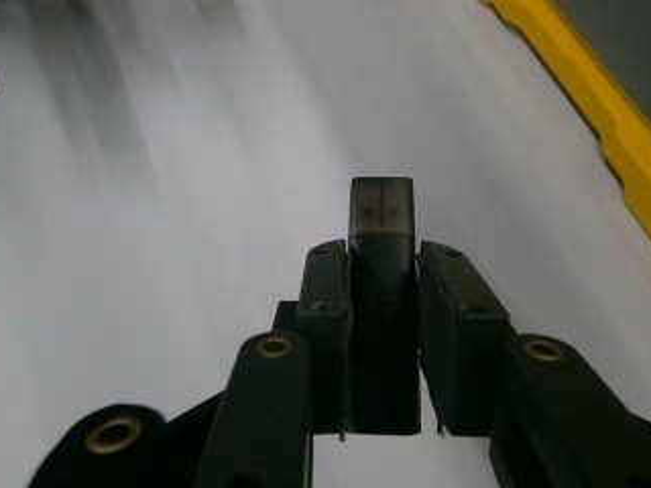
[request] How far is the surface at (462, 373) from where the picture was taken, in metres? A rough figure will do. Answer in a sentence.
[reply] The distance between the lens and the surface at (462, 373) is 0.07m.
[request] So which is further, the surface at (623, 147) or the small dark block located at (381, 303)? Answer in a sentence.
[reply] Of the surface at (623, 147) and the small dark block located at (381, 303), the more remote from the camera is the surface at (623, 147).
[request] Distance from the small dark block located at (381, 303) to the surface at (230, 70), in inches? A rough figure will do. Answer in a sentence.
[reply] The segment joining the surface at (230, 70) and the small dark block located at (381, 303) has a length of 9in.
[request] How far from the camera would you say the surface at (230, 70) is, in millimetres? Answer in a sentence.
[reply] The distance from the camera to the surface at (230, 70) is 260mm.
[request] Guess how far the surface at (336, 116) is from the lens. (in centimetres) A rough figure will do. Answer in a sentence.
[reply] The surface at (336, 116) is at a depth of 24cm.
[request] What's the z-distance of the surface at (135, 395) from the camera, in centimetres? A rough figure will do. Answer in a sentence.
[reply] From the viewpoint of this photo, the surface at (135, 395) is 20cm away.
